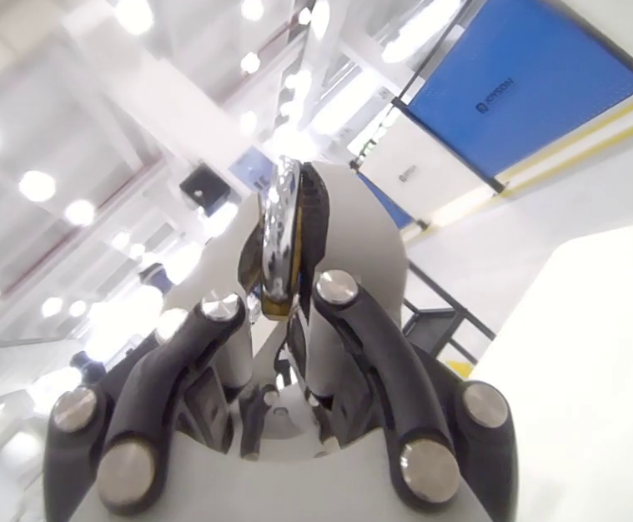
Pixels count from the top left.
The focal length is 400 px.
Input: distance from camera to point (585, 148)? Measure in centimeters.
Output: Its depth is about 238.3 cm.
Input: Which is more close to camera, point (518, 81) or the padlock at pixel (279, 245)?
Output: It looks like the padlock at pixel (279, 245) is nearer.
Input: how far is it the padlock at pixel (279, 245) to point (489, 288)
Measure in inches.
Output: Somewhere around 97.9 in.
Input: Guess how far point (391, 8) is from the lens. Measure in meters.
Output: Around 5.409 m.
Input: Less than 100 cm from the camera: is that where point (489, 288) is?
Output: No.
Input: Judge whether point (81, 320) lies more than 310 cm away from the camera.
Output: Yes.
